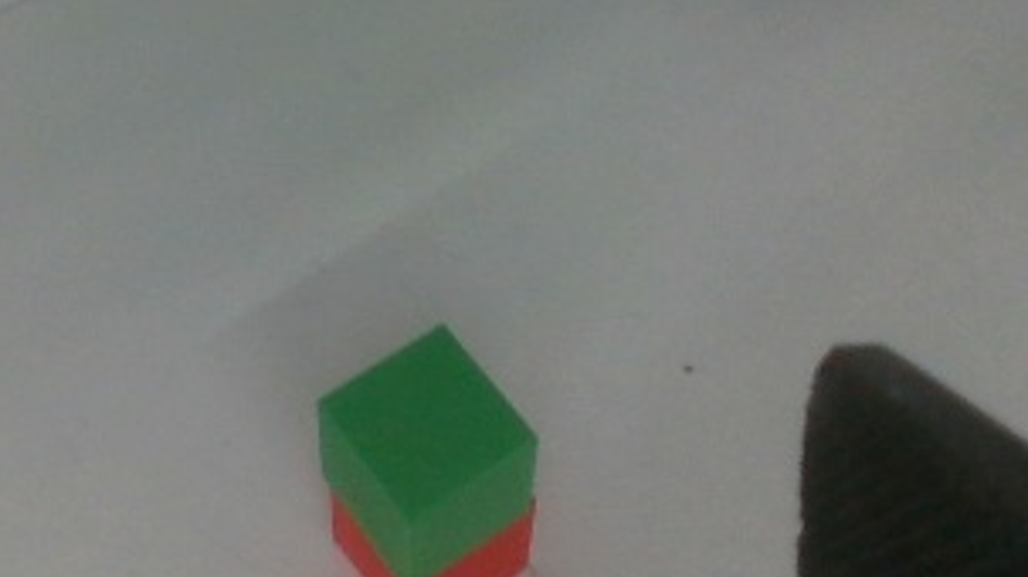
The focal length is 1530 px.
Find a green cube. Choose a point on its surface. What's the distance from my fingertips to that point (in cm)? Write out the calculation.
Where the fingertips would meet: pixel (372, 483), depth ≈ 11.9 cm
Green cube: pixel (425, 429), depth ≈ 47.6 cm
Forward = object depth − fingertip depth = 47.6 − 11.9 = 35.7 cm
Right of the fingertips ≈ 2.9 cm
Down from the fingertips ≈ 7.6 cm
Straight-line distance = √(forward² + right² + down²) = √(35.7² + 2.9² + 7.6²) = 36.6 cm
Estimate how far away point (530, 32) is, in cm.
74.0
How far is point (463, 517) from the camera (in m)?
0.477
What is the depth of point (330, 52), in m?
0.741
